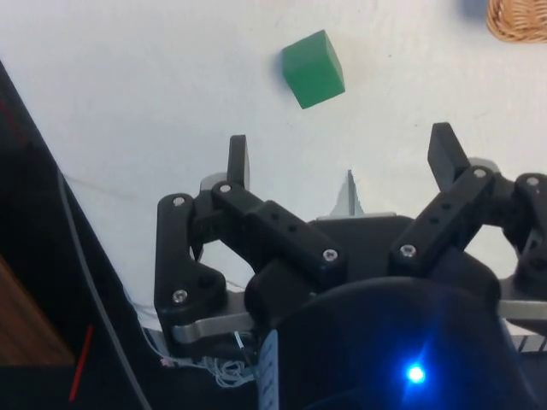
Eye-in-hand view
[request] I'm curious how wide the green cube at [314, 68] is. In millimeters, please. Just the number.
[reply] 58
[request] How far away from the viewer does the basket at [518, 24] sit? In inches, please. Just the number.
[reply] 18.8
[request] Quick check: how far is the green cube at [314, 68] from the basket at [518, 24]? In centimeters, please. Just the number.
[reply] 18.9
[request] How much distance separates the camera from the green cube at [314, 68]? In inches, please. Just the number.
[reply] 20.5
